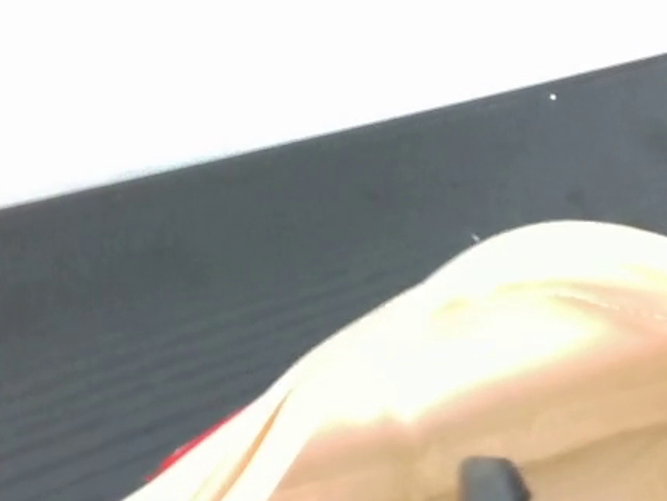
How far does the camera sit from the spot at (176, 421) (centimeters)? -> The camera is 27.9 centimeters from the spot at (176, 421).
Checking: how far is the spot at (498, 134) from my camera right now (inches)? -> Roughly 14.1 inches from the viewpoint.
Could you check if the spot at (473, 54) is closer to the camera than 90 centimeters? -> Yes
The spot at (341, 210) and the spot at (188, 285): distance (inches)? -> The distance is about 2.4 inches.
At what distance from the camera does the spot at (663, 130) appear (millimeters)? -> Estimated at 369 millimeters.
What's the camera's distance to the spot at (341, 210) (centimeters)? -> 33.0 centimeters, roughly.
